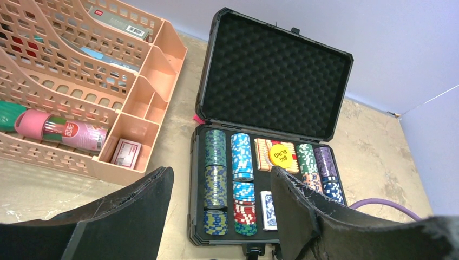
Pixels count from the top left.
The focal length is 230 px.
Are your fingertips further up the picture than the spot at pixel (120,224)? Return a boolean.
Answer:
True.
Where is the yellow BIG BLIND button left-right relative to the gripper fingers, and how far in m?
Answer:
0.100 meters to the right.
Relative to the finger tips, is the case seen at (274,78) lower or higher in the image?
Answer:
Higher.
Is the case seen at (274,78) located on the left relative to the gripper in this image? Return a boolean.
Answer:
false
